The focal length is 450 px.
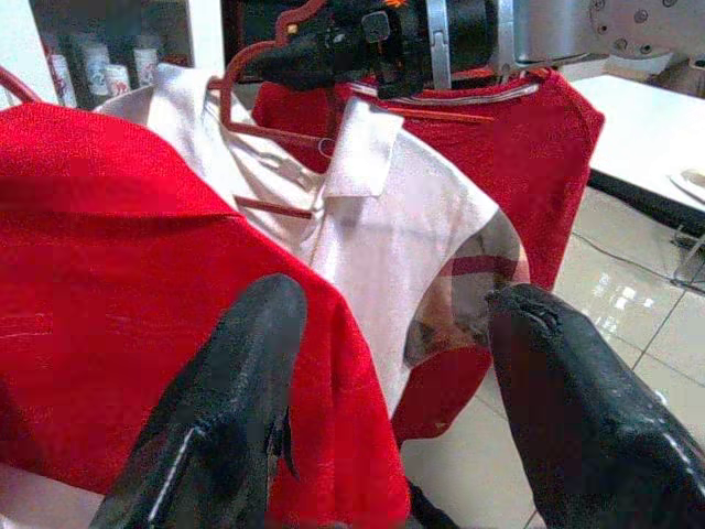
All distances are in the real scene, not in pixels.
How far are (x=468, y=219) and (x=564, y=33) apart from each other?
0.487 ft

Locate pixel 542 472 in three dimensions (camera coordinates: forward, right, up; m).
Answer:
(0.073, 0.030, -0.034)

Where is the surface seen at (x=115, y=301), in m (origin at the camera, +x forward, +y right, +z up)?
(0.262, -0.142, -0.021)

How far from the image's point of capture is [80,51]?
816 millimetres

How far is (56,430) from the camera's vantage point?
13.83 inches

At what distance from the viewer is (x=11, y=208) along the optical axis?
0.219 m

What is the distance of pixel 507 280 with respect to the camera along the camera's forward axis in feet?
1.238

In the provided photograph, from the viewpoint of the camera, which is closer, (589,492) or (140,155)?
(589,492)

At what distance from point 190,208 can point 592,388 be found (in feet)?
0.650

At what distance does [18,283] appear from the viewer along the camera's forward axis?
0.260 meters

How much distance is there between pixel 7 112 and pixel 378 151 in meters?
0.213

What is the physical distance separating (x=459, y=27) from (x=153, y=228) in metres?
0.201

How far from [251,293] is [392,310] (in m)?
0.334

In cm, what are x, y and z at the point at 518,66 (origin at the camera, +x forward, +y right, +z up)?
(26.5, 9.5, 11.8)

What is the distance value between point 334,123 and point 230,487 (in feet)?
1.109

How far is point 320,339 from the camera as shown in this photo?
10.06 inches

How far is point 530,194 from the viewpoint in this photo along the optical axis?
499 millimetres

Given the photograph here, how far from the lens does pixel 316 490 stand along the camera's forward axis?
330mm

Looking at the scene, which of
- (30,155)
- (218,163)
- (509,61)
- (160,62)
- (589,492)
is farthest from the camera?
(160,62)

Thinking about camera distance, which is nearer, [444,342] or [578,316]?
[578,316]

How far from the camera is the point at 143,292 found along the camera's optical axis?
0.255 meters

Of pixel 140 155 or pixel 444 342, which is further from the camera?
pixel 444 342

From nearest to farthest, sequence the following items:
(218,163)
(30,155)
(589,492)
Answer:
(589,492) < (30,155) < (218,163)
